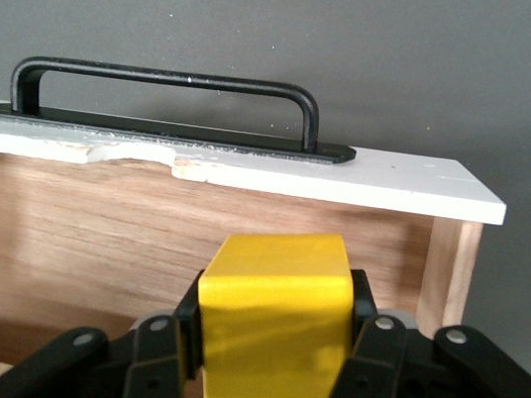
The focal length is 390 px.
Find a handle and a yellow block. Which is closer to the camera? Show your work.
Handle: at (26, 77), depth ≈ 20.5 cm
Yellow block: at (275, 292), depth ≈ 11.8 cm
Comparison: 11.8 < 20.5
Answer: yellow block
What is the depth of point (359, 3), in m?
0.314
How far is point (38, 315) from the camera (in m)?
0.277
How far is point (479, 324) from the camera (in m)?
0.371
